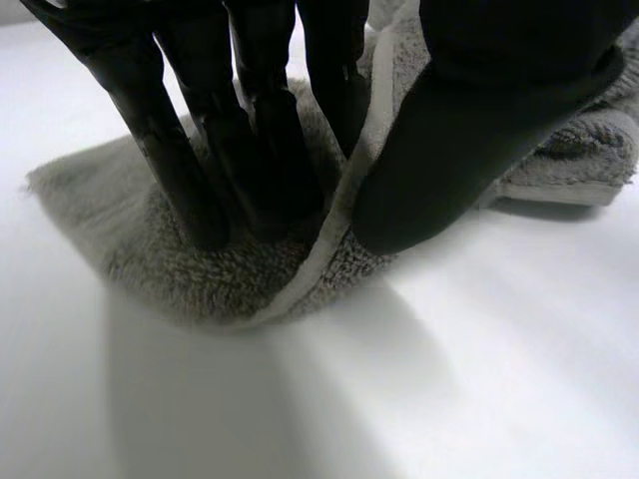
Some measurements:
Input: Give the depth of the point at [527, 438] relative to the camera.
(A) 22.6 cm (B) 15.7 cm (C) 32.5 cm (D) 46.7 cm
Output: (B)
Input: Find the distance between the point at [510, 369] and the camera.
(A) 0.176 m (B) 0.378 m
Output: (A)
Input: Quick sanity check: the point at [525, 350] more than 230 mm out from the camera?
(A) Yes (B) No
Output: (B)
